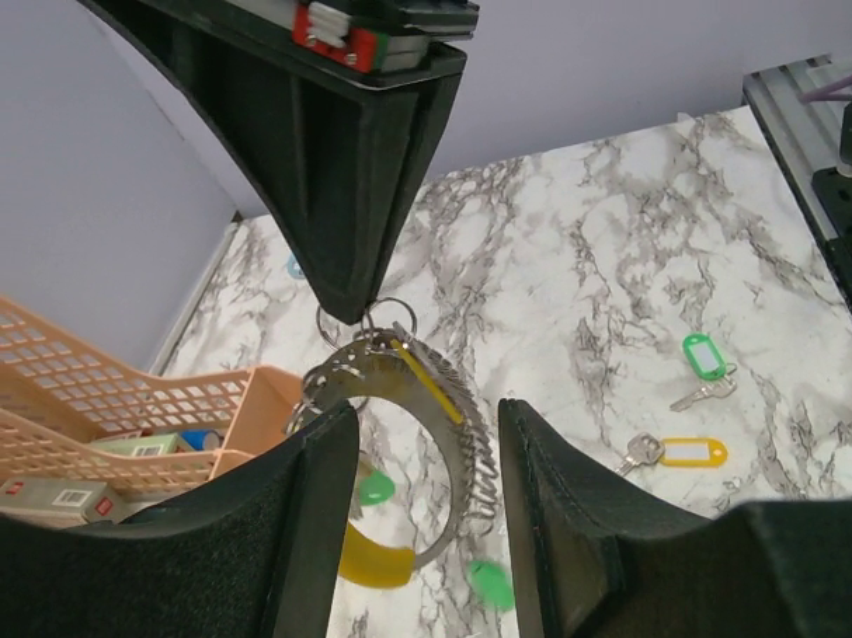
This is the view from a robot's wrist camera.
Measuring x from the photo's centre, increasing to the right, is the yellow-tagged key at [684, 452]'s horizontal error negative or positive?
positive
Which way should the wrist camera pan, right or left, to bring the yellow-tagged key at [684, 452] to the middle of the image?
right
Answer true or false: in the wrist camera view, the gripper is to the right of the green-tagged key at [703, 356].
false
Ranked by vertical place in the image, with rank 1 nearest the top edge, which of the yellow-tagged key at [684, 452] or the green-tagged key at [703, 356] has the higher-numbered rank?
the yellow-tagged key
